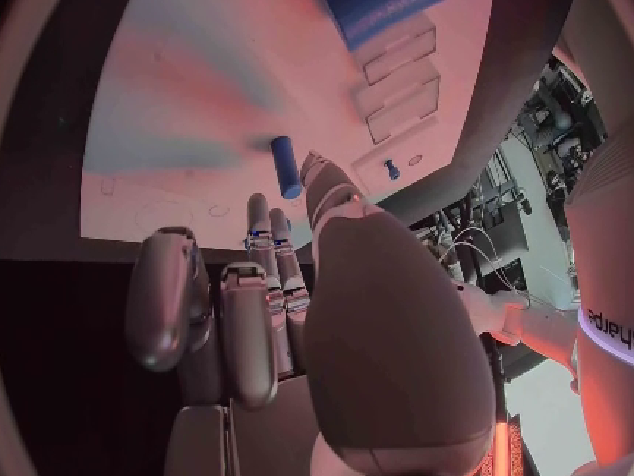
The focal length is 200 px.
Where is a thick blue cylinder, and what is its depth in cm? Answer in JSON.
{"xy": [287, 173], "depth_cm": 13.3}
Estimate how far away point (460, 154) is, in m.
0.309
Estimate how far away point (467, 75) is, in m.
0.137
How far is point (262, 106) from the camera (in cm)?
11.9
